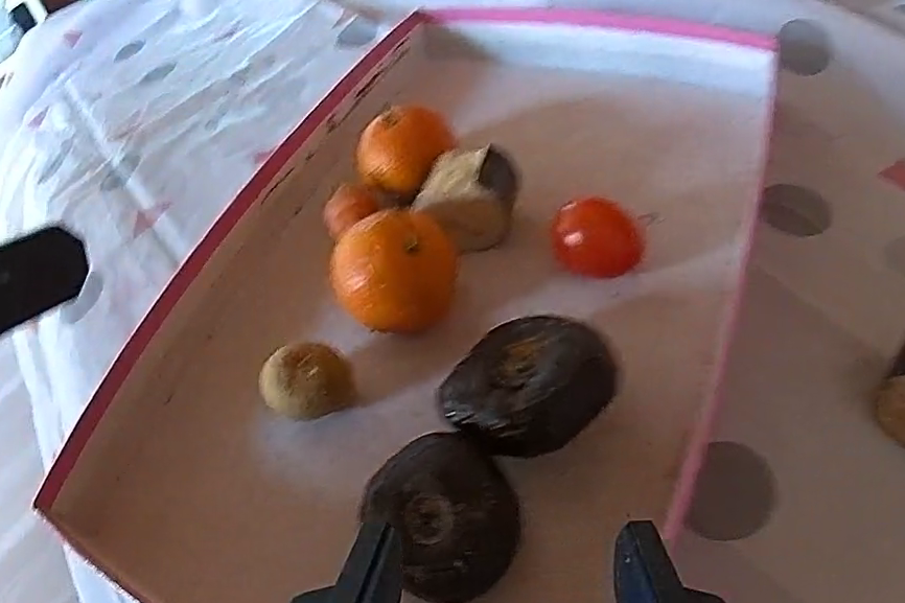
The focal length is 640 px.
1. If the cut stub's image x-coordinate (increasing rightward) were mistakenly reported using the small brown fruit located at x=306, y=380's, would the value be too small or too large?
Too small
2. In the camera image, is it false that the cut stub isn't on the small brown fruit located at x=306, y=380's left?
No
